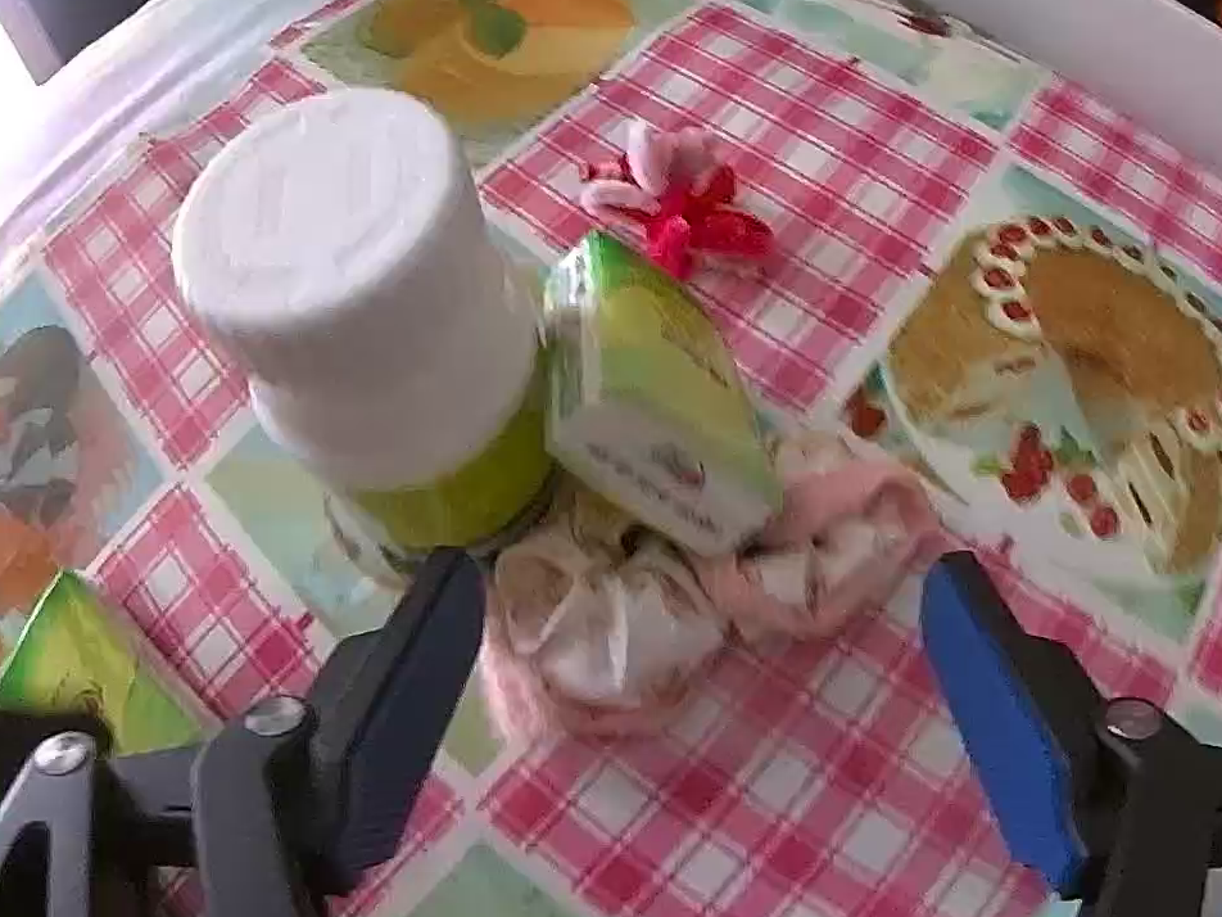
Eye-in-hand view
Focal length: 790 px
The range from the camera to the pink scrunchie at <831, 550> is 0.163 m.
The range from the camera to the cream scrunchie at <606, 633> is 0.153 m.
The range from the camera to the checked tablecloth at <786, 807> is 0.152 m.
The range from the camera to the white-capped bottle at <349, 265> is 0.102 m.
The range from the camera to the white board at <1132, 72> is 0.287 m.
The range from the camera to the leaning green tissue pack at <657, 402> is 0.138 m.
